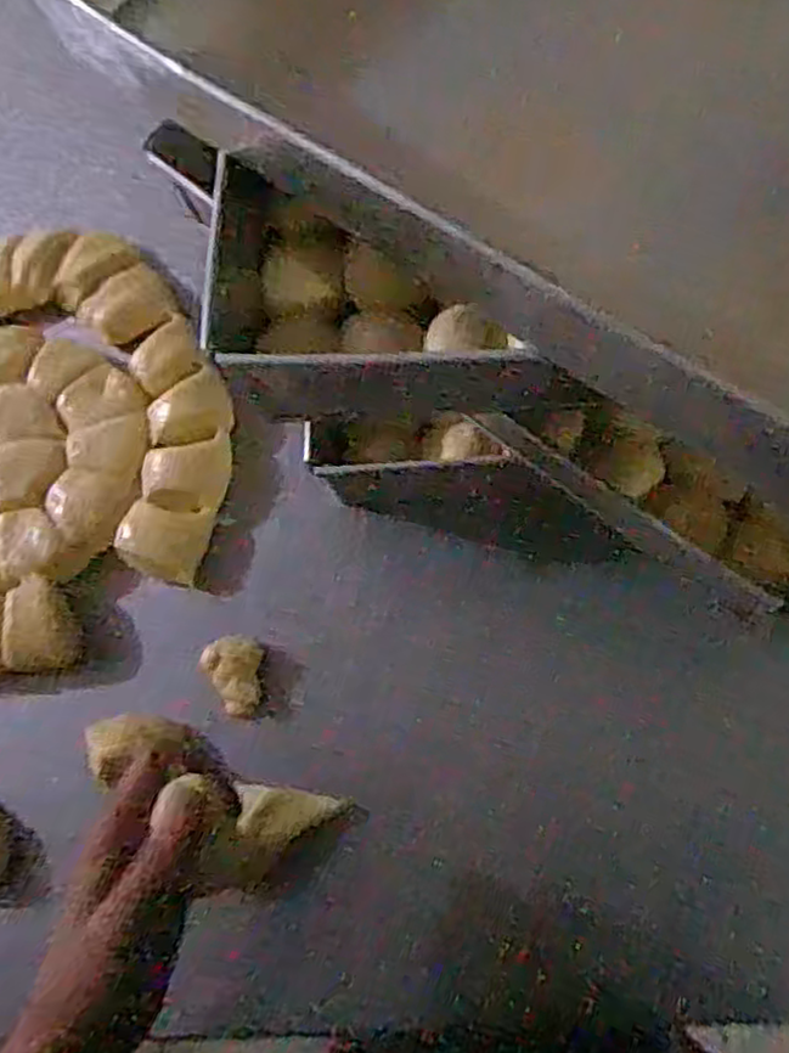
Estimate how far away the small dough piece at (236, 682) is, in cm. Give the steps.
Endpoints: (235, 635), (235, 718)
True span ≈ 4.8 cm
Span in pixels = 718 - 635 = 83 px
Focal length ≈ 830 px
Depth = focal length · true span / span in pixels = 830 · 4.8 / 83 = 48.0 cm
